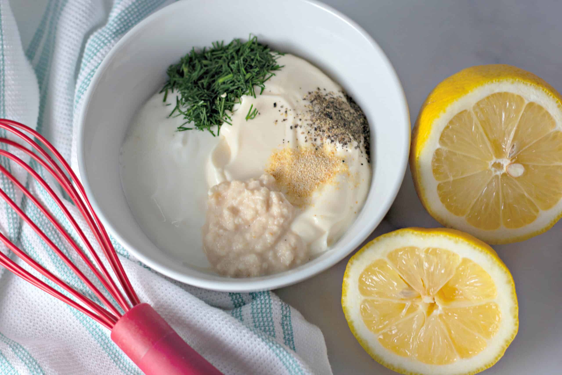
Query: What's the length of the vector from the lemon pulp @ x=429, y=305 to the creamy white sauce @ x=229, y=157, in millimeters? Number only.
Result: 90
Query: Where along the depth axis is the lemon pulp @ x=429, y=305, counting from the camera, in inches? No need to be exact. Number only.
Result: 10
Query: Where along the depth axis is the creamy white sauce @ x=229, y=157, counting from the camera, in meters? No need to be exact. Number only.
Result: 0.26
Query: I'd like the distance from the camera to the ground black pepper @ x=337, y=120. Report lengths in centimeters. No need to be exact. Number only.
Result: 26
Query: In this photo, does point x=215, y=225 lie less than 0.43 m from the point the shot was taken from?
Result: Yep.
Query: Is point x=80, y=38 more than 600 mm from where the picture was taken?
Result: Nope.
